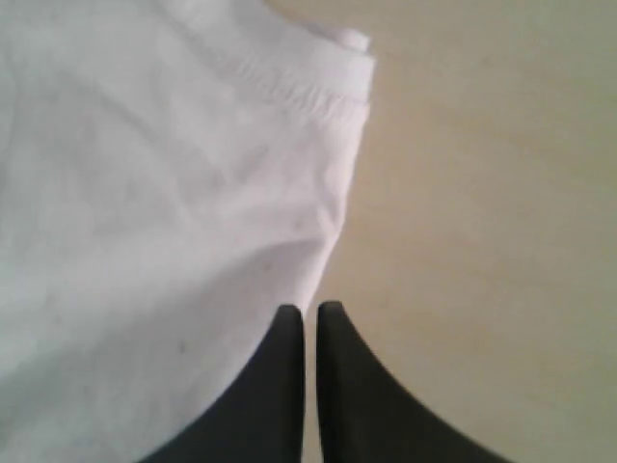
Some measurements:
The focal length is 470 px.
What's the camera's distance to the spot at pixel (127, 390) (cm)? Roughly is fine. Don't use digits.
Twenty-one centimetres.
How much distance separates the camera from the spot at pixel (398, 61) (cm)? Roughly is fine. Don't use digits.
Eighteen centimetres.
Report the point-to-point distance between the spot at pixel (553, 52) and the spot at pixel (23, 348). I need it in cm. Roughly is fine. Don't use digits.
Twenty-five centimetres.
I want to know how far the spot at pixel (23, 348) is from the camera. I need it in cm. Roughly is fine. Don't use digits.
Twenty-one centimetres.
Give me the direct distance from the spot at pixel (576, 278) to the spot at pixel (190, 146). I need it in cm. Roughly is fine. Don't use digits.
Sixteen centimetres.
The spot at pixel (190, 146): less than 9 centimetres from camera? Reply YES or NO.
NO.
Estimate depth: the spot at pixel (239, 106). I need it in cm. Roughly is fine. Don't use digits.
Nineteen centimetres.
Is the gap between the camera and the spot at pixel (553, 52) smaller than 10 centimetres? Reply YES or NO.
NO.
